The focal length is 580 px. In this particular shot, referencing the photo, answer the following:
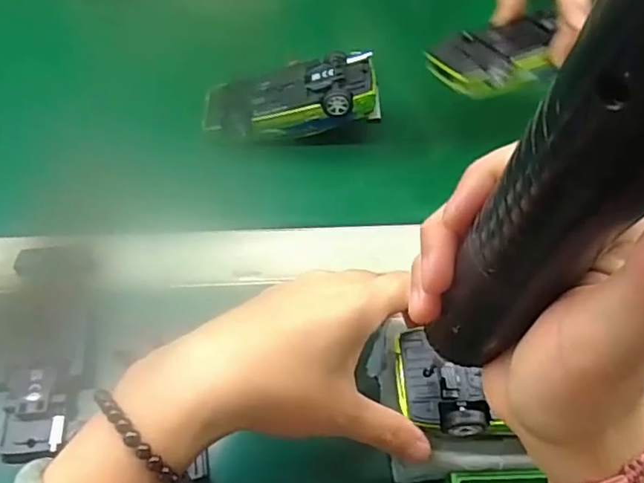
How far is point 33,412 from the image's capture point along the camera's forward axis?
0.303 metres

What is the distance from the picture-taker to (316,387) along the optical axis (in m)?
0.239

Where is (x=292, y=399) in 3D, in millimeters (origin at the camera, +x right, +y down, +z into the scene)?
(-12, 64, 233)

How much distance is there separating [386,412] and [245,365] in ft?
0.246

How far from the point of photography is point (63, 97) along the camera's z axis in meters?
0.601

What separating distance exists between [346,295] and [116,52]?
494 mm

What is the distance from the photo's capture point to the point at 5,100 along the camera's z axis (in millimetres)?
564

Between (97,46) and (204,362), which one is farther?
(97,46)

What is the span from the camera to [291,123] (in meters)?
0.422

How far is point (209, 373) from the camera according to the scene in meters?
0.225

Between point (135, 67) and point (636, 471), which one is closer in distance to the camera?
point (636, 471)

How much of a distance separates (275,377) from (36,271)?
7.81 inches

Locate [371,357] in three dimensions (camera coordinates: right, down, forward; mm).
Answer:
(29, 68, 338)

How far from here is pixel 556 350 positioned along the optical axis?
0.528ft

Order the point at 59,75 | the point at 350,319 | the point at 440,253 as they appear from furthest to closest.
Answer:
the point at 59,75, the point at 350,319, the point at 440,253

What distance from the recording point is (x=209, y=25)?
0.660m

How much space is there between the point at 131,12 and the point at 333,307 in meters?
0.511

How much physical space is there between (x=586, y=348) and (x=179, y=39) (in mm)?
612

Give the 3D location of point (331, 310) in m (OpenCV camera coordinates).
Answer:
(0.004, 0.030, 0.251)

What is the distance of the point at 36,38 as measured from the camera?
0.571 m

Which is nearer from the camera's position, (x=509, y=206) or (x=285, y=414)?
(x=509, y=206)

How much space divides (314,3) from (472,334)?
56.2 cm

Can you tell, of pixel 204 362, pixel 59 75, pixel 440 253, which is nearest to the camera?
pixel 440 253
